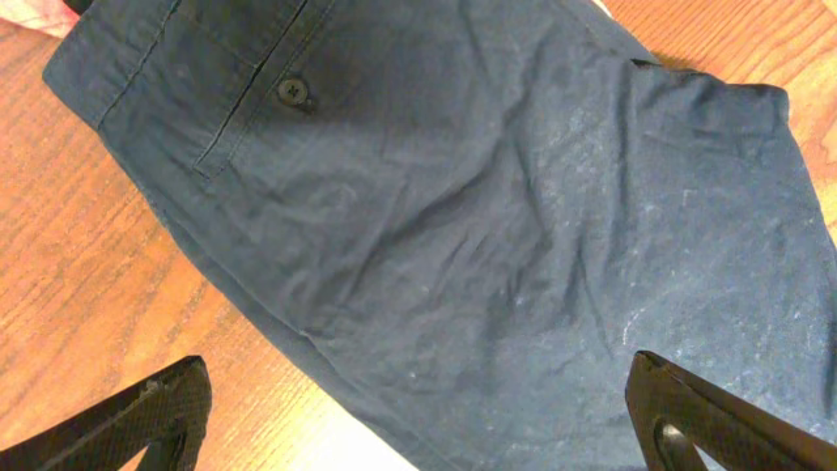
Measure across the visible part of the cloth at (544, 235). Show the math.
Actual span ≈ 39.8 cm
Opposite edges: (173, 235), (828, 235)
Span in the image = 828 - 173 = 655 px
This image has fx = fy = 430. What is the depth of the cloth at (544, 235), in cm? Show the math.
Distance = focal length * actual span / span in the image = 430 * 39.8 / 655 = 26.1 cm
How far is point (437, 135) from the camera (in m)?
0.243
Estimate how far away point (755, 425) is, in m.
0.062
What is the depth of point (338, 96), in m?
0.237
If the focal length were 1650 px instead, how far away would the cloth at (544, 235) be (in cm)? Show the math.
Distance = focal length * actual span / span in the image = 1650 * 39.8 / 655 = 100.3 cm
